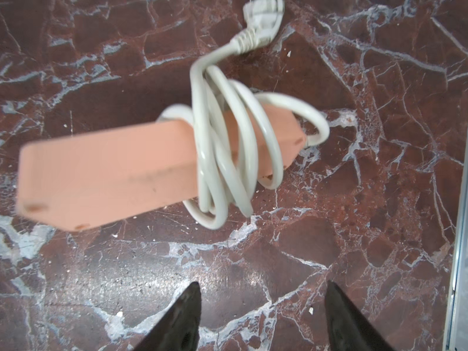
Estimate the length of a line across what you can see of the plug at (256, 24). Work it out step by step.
True span ≈ 3.1 cm
Edge pixels: (245, 21), (277, 32)
Span in pixels = √((277 − 245)² + (32 − 21)²) = 34 px
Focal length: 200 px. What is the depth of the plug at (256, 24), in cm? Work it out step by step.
Distance = focal length × true span ÷ span in pixels = 200 × 3.1 ÷ 34 = 18.2 cm
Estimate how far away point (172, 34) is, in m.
0.171
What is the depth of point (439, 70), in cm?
23.9
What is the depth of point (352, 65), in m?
0.212
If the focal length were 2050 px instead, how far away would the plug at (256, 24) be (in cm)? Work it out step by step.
Distance = focal length × true span ÷ span in pixels = 2050 × 3.1 ÷ 34 = 186.9 cm
